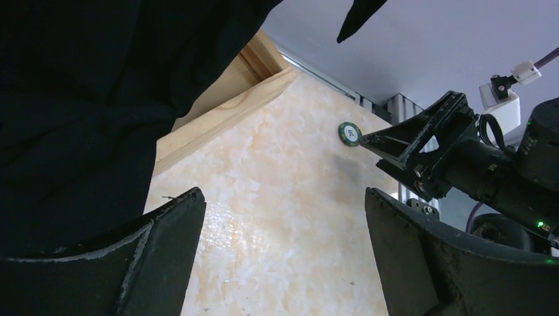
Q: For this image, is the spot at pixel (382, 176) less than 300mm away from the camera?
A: no
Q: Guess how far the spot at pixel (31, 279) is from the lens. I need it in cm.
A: 4.8
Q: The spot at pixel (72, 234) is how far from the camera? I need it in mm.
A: 190
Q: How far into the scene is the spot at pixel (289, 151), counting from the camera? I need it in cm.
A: 37.3
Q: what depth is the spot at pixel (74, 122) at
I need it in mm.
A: 210
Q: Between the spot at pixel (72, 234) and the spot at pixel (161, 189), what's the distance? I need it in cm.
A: 9.0
